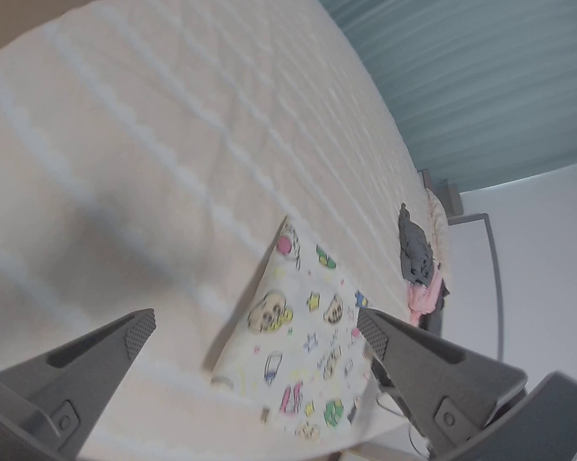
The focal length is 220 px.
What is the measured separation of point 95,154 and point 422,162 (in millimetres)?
2113

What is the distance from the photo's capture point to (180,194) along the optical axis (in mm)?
184

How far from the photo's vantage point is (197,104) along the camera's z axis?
0.205 m

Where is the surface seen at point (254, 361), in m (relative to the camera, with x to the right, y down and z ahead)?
(-0.030, 0.131, 0.197)

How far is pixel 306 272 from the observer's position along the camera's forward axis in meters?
0.270

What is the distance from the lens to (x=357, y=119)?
0.587m

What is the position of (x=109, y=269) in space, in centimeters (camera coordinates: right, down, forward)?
(-13.5, 3.3, 13.1)

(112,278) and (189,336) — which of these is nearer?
(112,278)

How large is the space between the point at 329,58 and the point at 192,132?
1.967ft

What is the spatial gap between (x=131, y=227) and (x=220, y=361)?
14.2 centimetres

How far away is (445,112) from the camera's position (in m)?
1.227

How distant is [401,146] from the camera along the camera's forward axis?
109.9cm

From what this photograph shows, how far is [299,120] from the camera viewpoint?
0.351 m

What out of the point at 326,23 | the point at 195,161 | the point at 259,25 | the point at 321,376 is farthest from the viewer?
the point at 326,23

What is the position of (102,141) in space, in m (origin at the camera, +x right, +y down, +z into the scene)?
(-0.154, -0.073, 0.130)

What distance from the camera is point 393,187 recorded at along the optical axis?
75.1cm

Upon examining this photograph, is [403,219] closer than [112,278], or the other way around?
[112,278]

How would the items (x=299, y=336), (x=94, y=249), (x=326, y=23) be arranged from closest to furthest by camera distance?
1. (x=94, y=249)
2. (x=299, y=336)
3. (x=326, y=23)

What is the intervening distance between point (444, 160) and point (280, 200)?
1.938 metres

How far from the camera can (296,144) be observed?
331 millimetres

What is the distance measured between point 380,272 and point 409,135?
1439 millimetres

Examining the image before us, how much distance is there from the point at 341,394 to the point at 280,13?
2.743 feet
